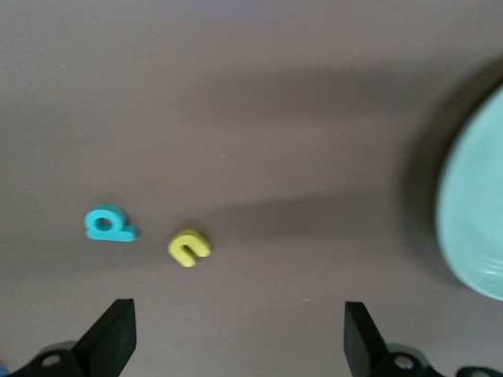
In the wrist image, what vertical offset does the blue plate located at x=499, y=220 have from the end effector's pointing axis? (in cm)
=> up by 1.5 centimeters
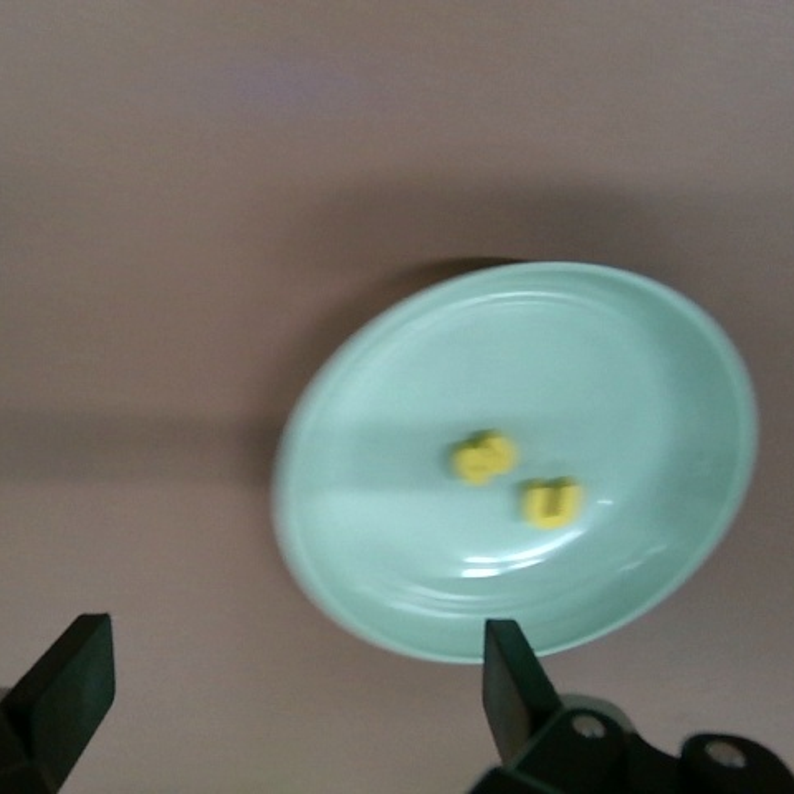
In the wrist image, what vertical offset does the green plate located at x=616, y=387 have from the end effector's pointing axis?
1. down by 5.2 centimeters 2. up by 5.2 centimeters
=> 2. up by 5.2 centimeters
